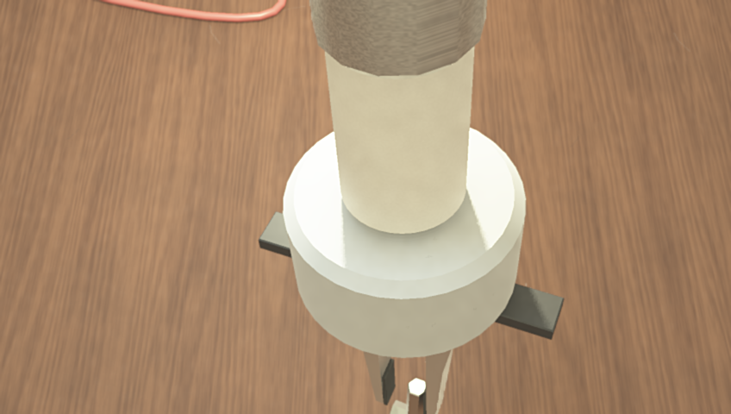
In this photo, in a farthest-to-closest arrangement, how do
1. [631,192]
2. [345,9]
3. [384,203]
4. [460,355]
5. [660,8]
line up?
[660,8] → [631,192] → [460,355] → [384,203] → [345,9]

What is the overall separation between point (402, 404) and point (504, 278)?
147 mm

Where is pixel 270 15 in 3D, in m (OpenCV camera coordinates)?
(-0.077, -0.156, 0.696)

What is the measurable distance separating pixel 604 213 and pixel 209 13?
0.348 meters

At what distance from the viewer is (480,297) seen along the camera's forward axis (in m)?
0.269

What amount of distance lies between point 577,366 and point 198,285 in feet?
0.857

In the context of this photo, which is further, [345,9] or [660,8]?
[660,8]

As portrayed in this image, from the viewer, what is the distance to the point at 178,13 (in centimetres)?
69.4

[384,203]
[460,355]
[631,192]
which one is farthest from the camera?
[631,192]

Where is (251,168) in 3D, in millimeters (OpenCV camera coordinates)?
(-84, -28, 633)

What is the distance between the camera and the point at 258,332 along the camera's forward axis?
573 millimetres

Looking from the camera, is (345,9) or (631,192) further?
(631,192)

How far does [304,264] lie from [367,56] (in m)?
0.084

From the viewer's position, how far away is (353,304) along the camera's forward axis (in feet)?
0.869

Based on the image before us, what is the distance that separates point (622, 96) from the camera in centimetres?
66.9

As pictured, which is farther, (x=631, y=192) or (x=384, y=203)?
(x=631, y=192)

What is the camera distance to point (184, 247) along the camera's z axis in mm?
601

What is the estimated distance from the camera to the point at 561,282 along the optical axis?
594 millimetres

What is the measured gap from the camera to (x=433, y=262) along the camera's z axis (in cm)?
25.9

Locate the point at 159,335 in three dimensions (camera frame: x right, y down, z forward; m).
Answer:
(-0.137, 0.085, 0.571)

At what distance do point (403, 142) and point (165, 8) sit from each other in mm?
514

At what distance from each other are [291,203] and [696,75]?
505 millimetres

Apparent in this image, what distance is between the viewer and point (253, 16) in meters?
0.693
